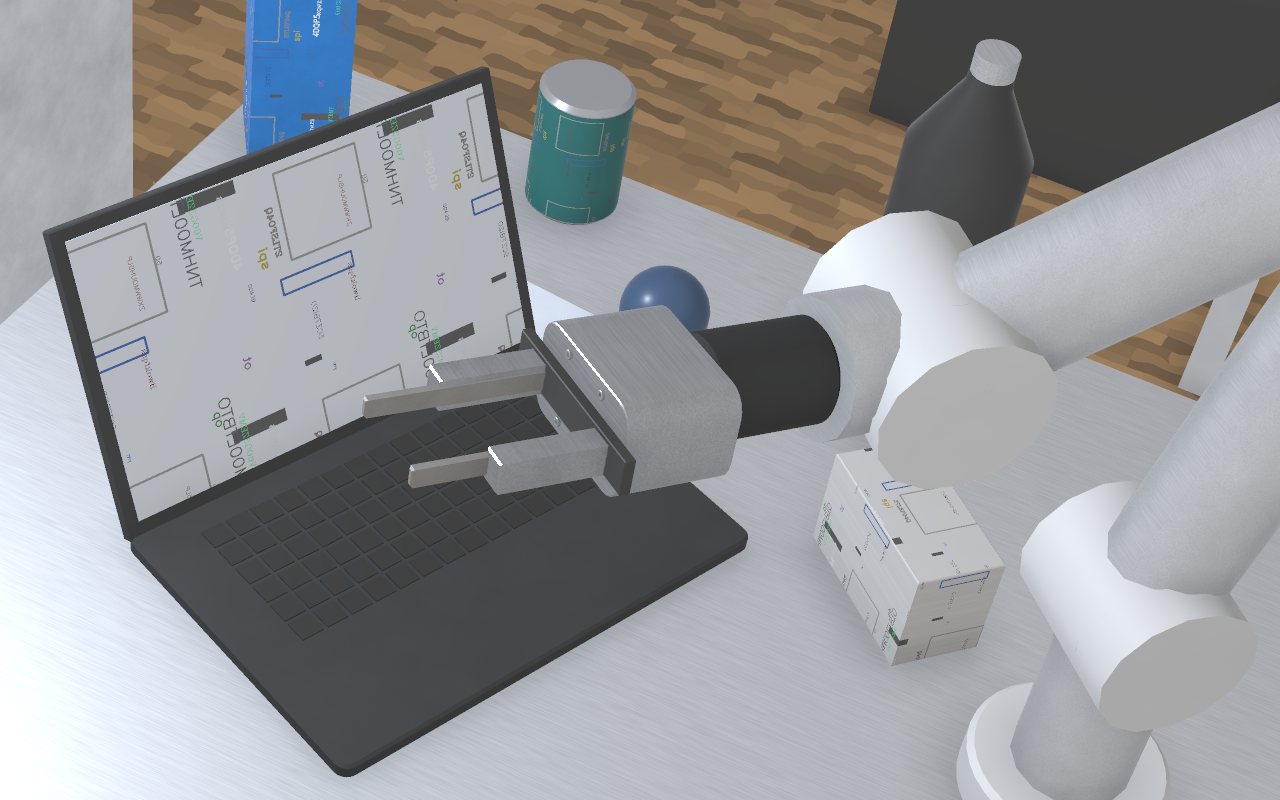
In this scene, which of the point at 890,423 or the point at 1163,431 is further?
the point at 1163,431

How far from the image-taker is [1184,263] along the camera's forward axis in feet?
3.65

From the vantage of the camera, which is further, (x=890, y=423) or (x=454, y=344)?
(x=454, y=344)

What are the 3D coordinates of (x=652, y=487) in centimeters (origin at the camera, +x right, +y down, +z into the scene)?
(0.6, 4.1, 107.6)

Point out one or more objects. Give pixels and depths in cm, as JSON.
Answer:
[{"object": "laptop", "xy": [281, 455], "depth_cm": 152.4}, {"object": "can", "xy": [579, 141], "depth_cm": 172.7}]

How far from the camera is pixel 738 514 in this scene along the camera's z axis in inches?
62.09

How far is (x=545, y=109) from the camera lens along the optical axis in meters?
1.73

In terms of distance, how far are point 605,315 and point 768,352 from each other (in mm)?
81

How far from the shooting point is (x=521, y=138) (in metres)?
1.86

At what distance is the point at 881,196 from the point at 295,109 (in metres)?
1.46

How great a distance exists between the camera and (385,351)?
5.127ft

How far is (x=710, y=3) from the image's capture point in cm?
337.0

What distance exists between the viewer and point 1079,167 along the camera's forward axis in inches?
123.17

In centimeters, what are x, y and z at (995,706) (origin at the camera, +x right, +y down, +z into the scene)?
(22.3, 19.2, 143.5)

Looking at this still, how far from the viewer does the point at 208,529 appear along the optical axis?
4.840 ft

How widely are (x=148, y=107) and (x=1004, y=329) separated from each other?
2066 mm

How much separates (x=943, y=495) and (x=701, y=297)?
0.26 metres

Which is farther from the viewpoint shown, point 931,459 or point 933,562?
point 933,562
